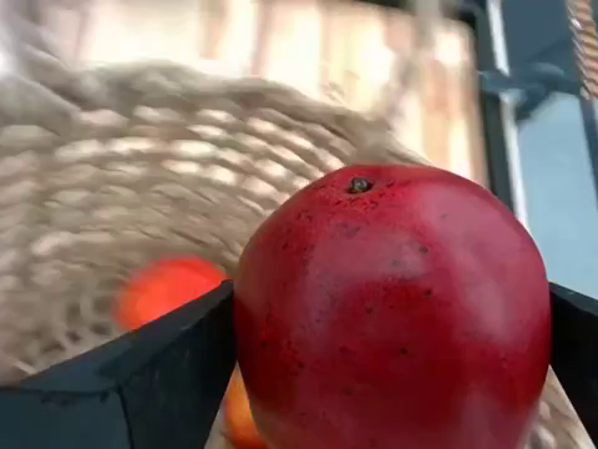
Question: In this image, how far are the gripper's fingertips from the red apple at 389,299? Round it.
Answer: 4 centimetres

